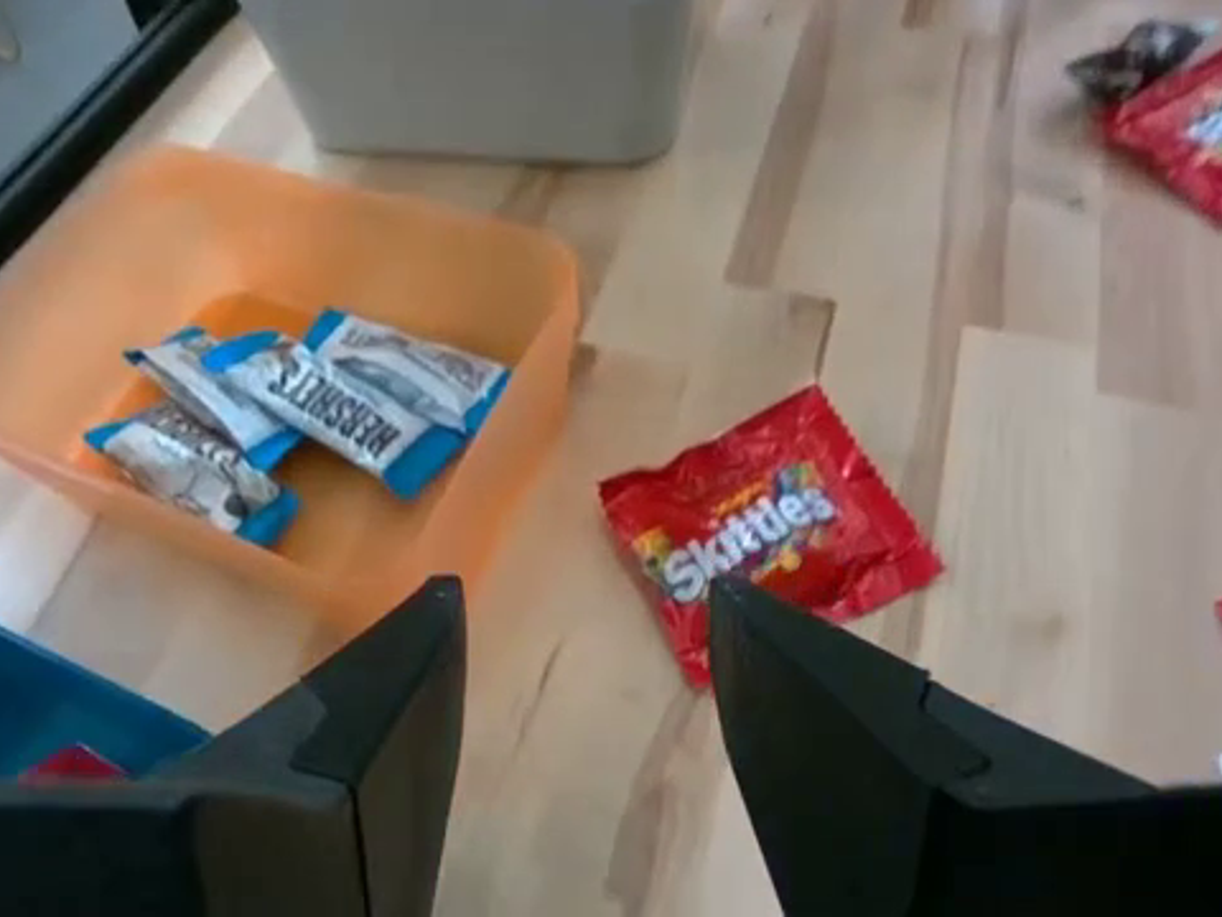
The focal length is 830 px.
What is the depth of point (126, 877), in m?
0.036
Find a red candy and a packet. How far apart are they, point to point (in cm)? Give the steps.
Red candy: at (1215, 126), depth ≈ 31.8 cm
Packet: at (770, 508), depth ≈ 25.0 cm
Difference across the image ≈ 24.4 cm
Depth difference = 31.8 − 25.0 = 6.8 cm
Distance = √(difference across the image² + depth difference²) = √(24.4² + 6.8²) = 25.3 cm
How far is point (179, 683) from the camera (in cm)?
25.8
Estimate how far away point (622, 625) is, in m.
0.250
